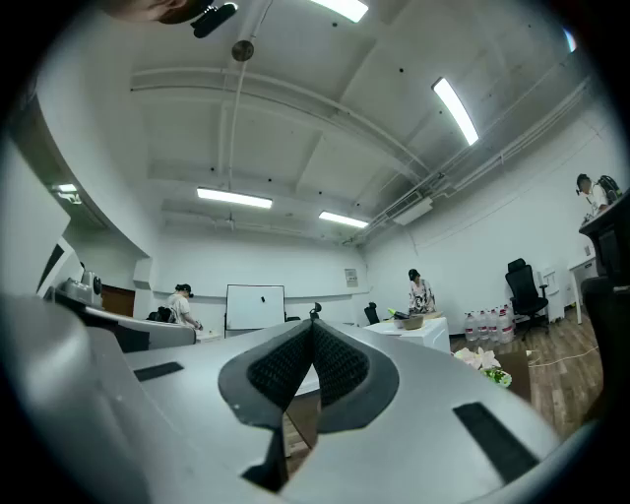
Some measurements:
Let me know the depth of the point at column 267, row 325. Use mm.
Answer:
Roughly 2825 millimetres
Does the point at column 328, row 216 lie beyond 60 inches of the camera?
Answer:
Yes
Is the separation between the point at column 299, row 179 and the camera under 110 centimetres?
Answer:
No
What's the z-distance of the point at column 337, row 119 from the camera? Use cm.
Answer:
Roughly 179.9 centimetres
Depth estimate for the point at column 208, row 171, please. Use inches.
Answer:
Roughly 86.9 inches
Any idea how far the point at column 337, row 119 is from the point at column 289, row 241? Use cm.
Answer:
Roughly 299.6 centimetres
